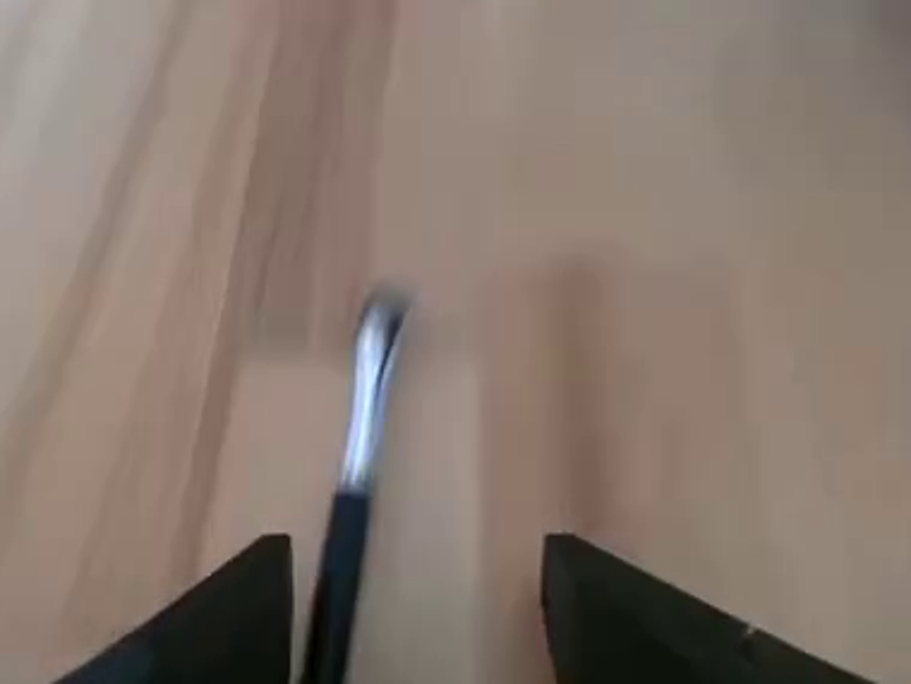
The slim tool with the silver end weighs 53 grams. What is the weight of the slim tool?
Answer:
The slim tool weighs 53 grams.
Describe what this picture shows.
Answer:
A slim tool with a black handle and a shiny silver end, which looks like a brush, lies on a striped wooden surface between two dark gripper fingers.
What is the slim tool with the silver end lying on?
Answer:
A wooden surface
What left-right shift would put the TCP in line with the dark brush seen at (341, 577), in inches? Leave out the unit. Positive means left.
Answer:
0.5
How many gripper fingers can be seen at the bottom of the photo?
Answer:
Two
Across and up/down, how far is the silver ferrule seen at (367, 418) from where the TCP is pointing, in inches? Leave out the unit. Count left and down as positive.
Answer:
0.3, -0.5
